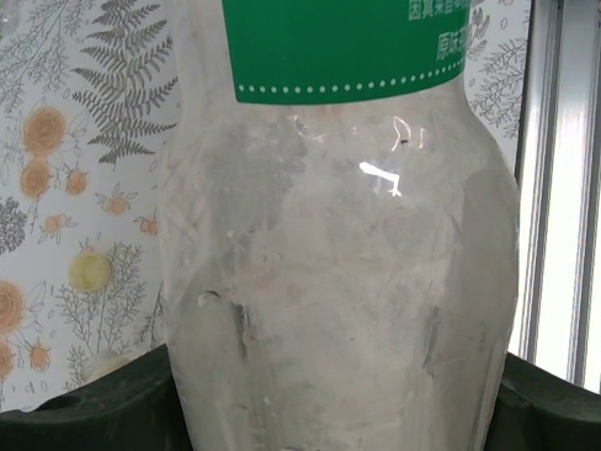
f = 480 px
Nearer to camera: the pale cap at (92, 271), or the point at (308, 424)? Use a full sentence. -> In this photo, of the pale cap at (92, 271) and the point at (308, 424), the one closer to the camera is the point at (308, 424).
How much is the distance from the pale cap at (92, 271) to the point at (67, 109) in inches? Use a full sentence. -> The distance from the pale cap at (92, 271) to the point at (67, 109) is 5.5 inches.
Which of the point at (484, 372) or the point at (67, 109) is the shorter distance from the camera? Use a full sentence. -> Checking the point at (484, 372) against the point at (67, 109), the one with less depth is the point at (484, 372).
